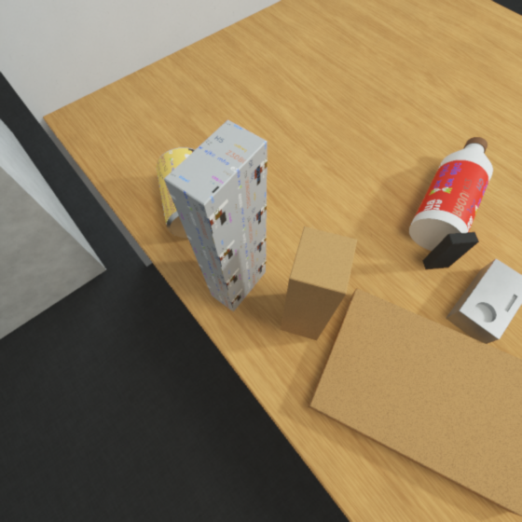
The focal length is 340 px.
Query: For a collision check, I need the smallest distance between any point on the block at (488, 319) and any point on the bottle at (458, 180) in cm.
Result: 4.1 centimetres
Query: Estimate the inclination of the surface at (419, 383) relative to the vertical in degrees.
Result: 90°
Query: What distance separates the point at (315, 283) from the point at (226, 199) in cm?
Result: 9.9 centimetres
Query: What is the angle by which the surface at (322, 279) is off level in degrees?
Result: 0°
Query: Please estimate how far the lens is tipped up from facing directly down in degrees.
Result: 26°
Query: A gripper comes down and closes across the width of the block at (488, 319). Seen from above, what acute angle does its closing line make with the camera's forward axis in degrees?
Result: 47°
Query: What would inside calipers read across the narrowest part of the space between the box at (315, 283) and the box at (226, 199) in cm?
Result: 4.5 centimetres
